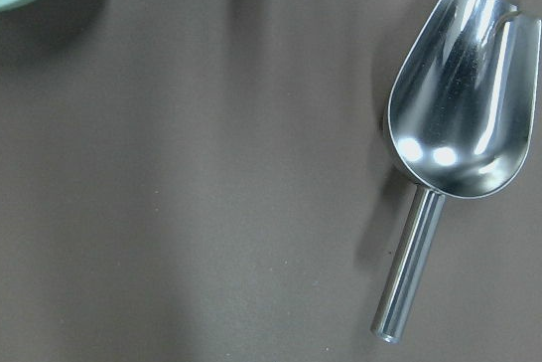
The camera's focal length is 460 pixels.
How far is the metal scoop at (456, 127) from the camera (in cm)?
30.5
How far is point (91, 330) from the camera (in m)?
0.31
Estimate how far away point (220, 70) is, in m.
0.31
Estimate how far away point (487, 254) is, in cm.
33.8
